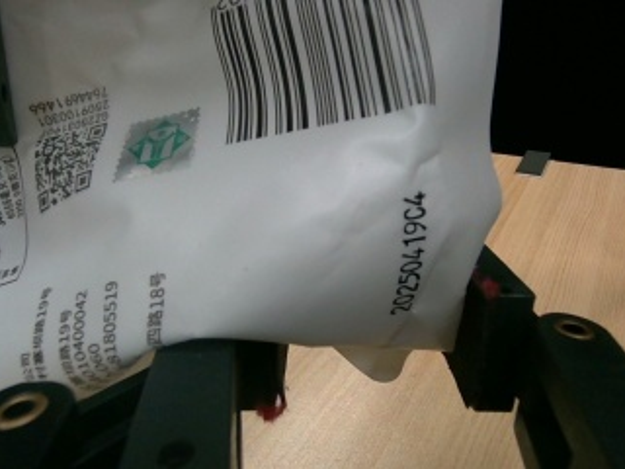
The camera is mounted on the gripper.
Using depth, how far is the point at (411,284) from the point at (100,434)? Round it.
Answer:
roughly 2 inches
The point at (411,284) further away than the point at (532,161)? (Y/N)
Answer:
N
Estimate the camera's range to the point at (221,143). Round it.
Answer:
roughly 3 inches
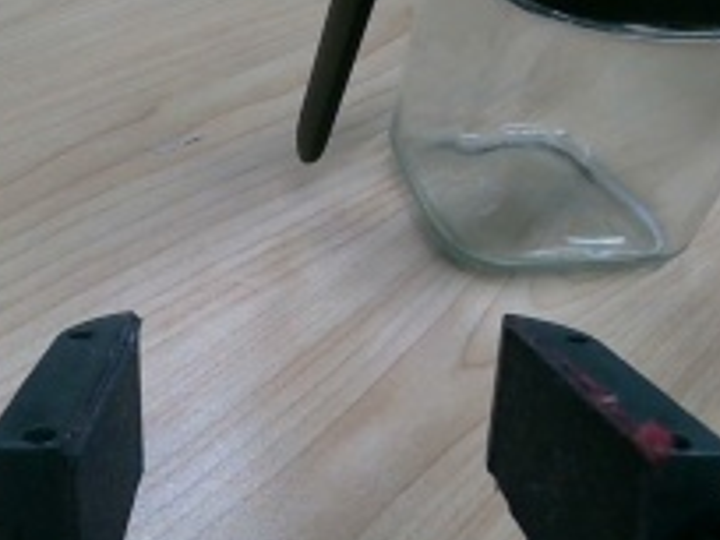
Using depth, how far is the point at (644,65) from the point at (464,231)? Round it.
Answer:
roughly 2 inches
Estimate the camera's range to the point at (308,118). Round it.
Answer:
roughly 8 inches
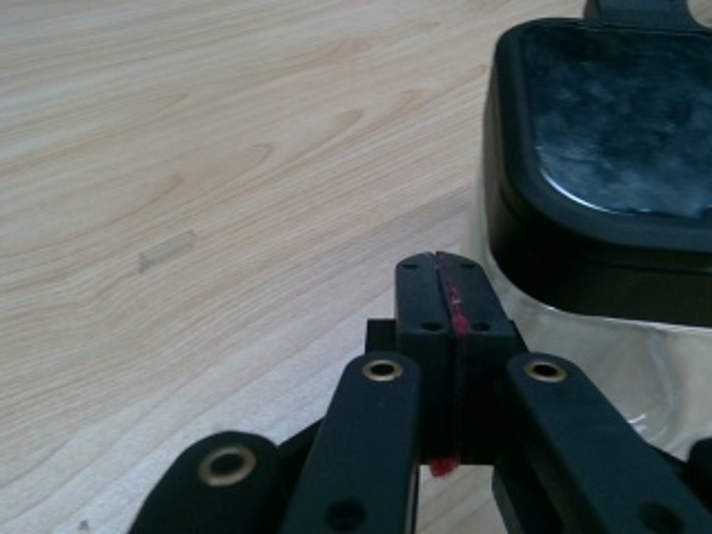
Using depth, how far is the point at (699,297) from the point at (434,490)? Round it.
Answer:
roughly 3 inches
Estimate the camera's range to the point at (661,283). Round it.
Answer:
roughly 3 inches
